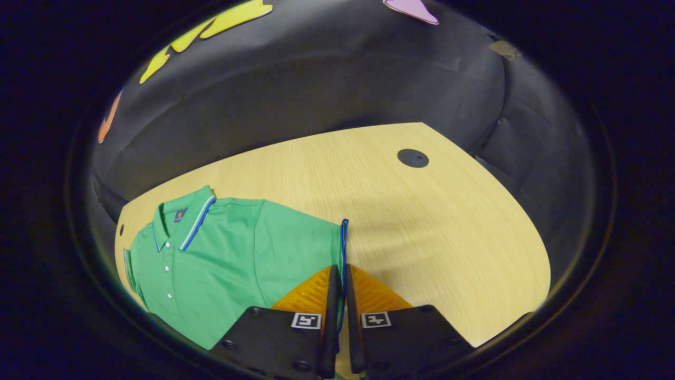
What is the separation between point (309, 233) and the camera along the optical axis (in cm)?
17.3

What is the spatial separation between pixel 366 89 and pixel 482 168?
0.949 feet

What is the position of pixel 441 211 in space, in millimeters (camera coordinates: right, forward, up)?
(126, 180, -24)

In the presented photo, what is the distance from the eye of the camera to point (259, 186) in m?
0.23

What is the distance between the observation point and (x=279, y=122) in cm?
29.2

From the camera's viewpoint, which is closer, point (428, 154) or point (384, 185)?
point (384, 185)

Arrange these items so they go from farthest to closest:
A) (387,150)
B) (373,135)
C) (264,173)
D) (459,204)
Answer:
(373,135)
(387,150)
(264,173)
(459,204)

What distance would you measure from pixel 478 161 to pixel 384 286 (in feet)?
2.38

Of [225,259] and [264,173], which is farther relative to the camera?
[264,173]

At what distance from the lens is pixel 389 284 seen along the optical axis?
5.07 inches

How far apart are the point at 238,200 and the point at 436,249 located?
258mm

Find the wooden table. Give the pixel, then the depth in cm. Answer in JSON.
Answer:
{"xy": [422, 227], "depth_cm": 16.8}

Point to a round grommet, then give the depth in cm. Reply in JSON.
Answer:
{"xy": [412, 158], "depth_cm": 25.7}

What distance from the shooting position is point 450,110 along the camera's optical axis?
1.091 feet

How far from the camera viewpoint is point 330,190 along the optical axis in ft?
0.70

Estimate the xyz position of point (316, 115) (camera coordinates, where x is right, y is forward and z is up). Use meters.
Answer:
(-0.045, 0.302, 0.177)

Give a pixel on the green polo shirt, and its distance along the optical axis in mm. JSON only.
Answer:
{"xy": [221, 264], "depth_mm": 138}

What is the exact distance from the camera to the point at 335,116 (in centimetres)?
31.4

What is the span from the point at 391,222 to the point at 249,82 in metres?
0.33

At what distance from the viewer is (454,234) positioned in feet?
0.51
